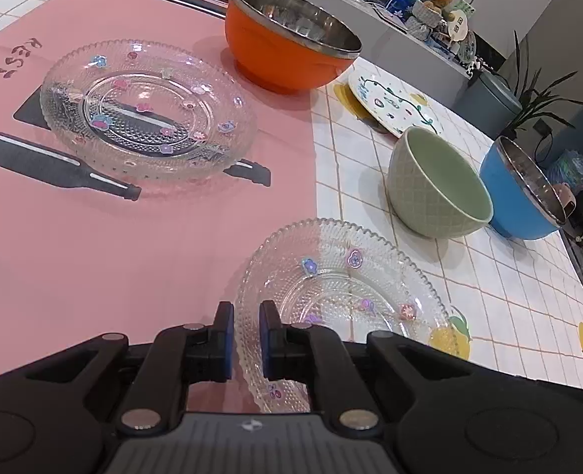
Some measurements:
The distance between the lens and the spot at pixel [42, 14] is 244 mm.
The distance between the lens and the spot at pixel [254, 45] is 269 mm.
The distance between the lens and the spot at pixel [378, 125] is 384 mm.
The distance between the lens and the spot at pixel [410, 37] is 1378 mm.
